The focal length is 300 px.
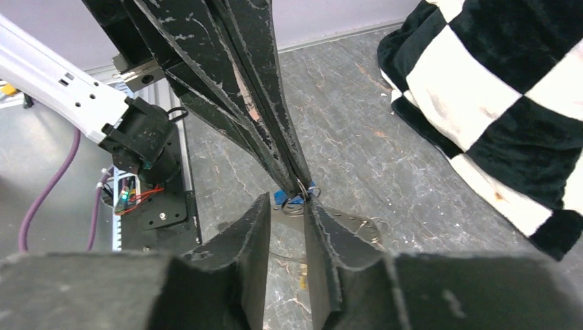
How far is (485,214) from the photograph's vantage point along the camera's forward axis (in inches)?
17.47

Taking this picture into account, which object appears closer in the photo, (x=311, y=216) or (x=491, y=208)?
(x=311, y=216)

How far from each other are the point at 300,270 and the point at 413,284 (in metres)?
0.41

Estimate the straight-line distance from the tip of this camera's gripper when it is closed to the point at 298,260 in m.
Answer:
0.30

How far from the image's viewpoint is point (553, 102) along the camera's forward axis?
36.5 cm

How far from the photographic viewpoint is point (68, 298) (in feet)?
0.10

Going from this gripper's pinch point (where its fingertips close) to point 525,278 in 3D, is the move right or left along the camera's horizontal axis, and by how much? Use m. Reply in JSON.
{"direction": "right", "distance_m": 0.027}

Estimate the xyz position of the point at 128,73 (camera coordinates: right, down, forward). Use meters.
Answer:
(-0.076, -0.044, 0.139)

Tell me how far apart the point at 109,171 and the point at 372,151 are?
452 mm

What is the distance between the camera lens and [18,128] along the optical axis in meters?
0.56

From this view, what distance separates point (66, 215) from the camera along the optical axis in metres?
0.47

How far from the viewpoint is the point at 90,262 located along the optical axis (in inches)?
1.28

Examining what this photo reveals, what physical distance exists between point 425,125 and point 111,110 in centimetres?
47.9

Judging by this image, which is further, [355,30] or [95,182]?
[355,30]

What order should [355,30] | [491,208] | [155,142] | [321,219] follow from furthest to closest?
[355,30], [491,208], [155,142], [321,219]

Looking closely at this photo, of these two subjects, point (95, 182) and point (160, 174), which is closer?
point (160, 174)

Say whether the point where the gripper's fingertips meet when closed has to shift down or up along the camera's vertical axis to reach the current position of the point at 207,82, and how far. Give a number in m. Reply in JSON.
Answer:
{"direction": "up", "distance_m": 0.046}

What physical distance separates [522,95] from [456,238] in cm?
20.9

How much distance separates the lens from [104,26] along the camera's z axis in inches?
4.55

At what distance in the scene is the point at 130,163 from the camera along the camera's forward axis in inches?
15.14

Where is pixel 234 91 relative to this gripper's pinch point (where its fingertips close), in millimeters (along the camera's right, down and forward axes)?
(-18, -43, -44)

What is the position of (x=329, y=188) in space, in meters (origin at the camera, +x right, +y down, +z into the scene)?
(0.063, 0.036, 0.476)

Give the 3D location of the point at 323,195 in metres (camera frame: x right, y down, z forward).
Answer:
(0.053, 0.047, 0.471)

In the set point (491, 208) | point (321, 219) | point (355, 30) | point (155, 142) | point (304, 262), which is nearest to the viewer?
point (321, 219)

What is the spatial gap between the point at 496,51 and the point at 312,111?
29.0 cm

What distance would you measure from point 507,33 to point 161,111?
1.523 feet

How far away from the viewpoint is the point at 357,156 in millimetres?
505
